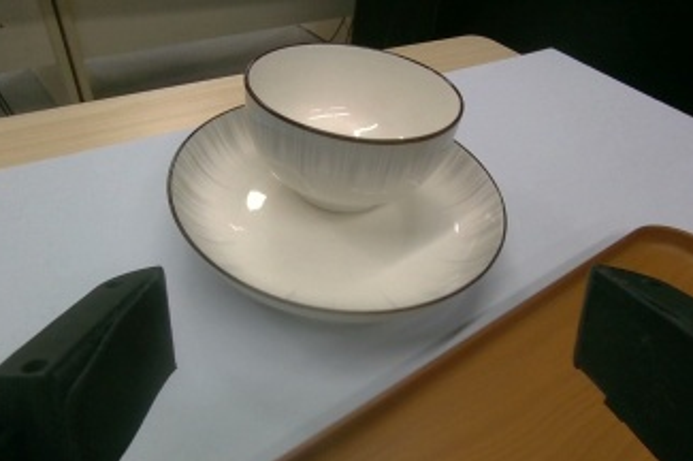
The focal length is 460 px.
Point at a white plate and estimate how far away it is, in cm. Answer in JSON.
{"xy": [365, 265], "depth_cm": 24.1}
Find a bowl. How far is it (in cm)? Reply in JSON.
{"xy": [355, 112], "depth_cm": 28.3}
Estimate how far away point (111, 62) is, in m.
1.676
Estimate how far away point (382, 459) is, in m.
0.174
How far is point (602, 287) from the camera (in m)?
0.084
